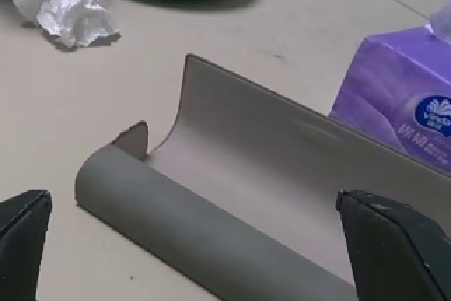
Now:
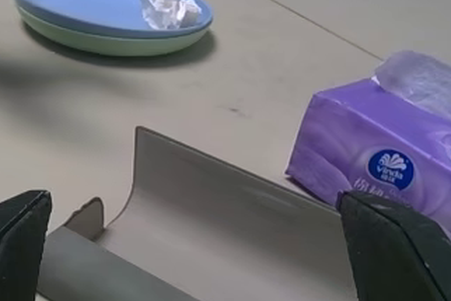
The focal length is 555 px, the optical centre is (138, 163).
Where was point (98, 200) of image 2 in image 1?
[144, 125]
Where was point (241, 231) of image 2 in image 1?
[283, 165]
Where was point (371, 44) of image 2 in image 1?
[420, 3]
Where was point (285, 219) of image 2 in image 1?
[329, 153]
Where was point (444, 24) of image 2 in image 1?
out of view
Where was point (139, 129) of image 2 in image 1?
[189, 57]
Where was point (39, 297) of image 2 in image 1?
[83, 211]
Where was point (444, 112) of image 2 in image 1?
out of view
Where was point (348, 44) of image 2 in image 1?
[395, 2]
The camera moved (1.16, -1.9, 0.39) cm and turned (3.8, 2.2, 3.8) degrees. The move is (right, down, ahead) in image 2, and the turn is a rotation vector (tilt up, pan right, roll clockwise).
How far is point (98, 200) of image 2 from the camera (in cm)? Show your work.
Same point in image 1: (144, 125)
Lens distortion: small
Without the rotation = (144, 125) rotated by (-3.8, -2.2, -3.8) degrees = (121, 162)
Disparity in y = 162 - 200 = -38 px
Pixels from centre = 162 - 163 = -1 px
Depth = (focal length × move down - pixels from centre × move ahead) / disparity = (555 × (-1.9) - (-1) × 0.39) / (-38) = (-1054.5 - (-0.39)) / (-38) = -1054.11 / (-38) = 27.7 cm
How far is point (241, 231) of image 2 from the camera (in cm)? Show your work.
Same point in image 1: (283, 165)
Lens distortion: small
Without the rotation = (283, 165) rotated by (-3.8, -2.2, -3.8) degrees = (262, 193)
Disparity in y = 193 - 231 = -38 px
Pixels from centre = 193 - 163 = 30 px
Depth = (focal length × move down - pixels from centre × move ahead) / disparity = (555 × (-1.9) - 30 × 0.39) / (-38) = (-1054.5 - 11.7) / (-38) = -1066.2 / (-38) = 28.1 cm
